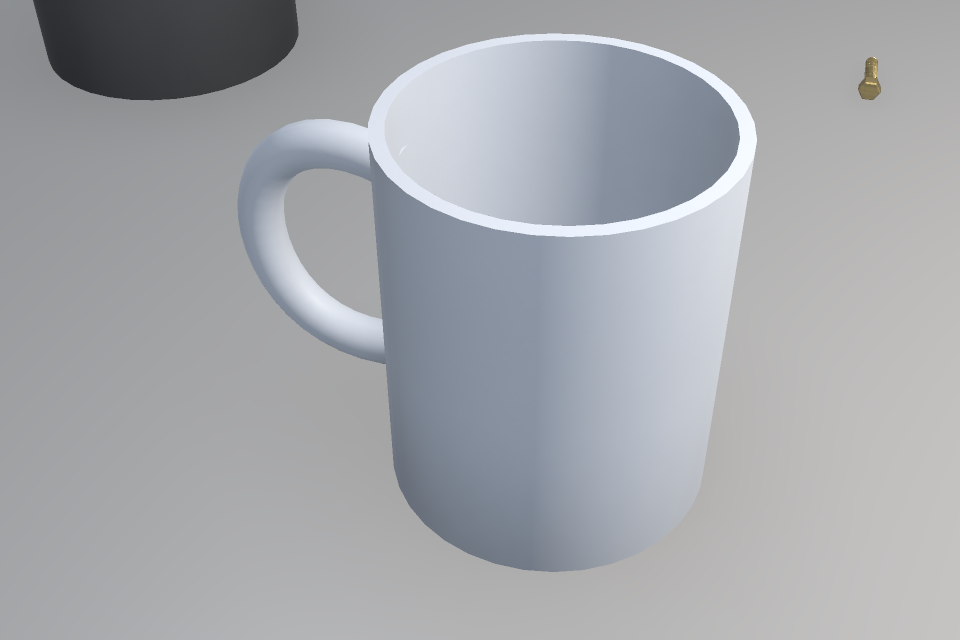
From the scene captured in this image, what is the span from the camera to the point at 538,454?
0.228 metres

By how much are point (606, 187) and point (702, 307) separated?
0.057m

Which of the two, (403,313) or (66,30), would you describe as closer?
(403,313)

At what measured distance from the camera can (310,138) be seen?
9.47 inches

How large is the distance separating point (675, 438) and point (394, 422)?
0.059m

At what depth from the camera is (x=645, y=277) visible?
0.666 feet

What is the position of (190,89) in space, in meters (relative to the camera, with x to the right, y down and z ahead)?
(-0.096, -0.076, 0.399)

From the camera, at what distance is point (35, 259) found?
0.333 m

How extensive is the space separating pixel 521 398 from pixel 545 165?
6.8 cm

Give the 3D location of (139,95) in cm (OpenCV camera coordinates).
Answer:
(-11.2, -7.4, 39.8)

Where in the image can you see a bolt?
(870, 80)

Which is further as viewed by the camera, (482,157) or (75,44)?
(75,44)

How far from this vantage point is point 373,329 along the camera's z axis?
0.888 ft

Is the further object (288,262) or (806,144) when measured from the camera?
(806,144)

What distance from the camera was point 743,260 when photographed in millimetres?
330

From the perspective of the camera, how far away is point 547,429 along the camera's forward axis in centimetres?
22.3

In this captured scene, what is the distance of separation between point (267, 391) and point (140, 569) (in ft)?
0.186

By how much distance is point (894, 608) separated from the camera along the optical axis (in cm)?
24.2
